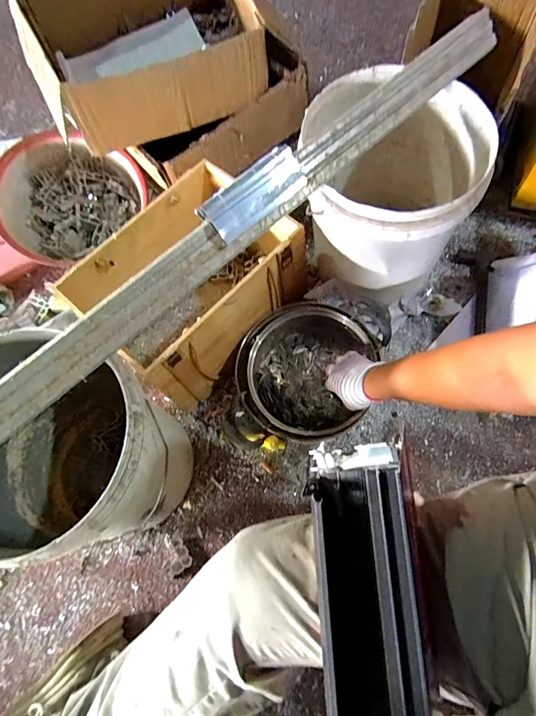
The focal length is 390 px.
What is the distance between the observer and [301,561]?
34.9cm

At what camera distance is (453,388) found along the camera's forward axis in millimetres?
435

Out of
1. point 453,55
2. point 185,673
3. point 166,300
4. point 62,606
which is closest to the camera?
point 185,673

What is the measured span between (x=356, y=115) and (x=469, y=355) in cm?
38.6

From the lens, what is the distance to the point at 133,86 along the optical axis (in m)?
0.755

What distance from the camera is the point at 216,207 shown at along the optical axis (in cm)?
51.7

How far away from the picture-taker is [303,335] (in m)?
0.814

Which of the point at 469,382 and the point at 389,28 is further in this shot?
the point at 389,28

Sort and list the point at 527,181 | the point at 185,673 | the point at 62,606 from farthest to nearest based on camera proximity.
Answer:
the point at 527,181
the point at 62,606
the point at 185,673

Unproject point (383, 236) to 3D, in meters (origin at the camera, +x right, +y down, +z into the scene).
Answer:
(0.180, -0.182, 0.607)

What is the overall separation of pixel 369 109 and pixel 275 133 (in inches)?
14.72

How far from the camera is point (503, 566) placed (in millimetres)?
313

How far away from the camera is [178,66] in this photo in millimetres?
750

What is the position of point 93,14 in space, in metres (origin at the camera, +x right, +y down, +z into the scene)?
(-0.338, -0.668, 0.883)

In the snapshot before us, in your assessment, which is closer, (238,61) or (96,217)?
(238,61)

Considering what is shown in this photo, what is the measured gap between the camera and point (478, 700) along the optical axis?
30.3 centimetres

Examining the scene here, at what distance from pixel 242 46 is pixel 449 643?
37.28 inches

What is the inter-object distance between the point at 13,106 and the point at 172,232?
2.802ft

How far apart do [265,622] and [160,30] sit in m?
1.089

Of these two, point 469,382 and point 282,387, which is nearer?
point 469,382

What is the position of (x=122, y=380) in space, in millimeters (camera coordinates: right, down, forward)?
(-184, 33, 523)

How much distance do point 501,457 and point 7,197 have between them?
44.74 inches

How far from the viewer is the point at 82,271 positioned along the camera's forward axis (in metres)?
0.733
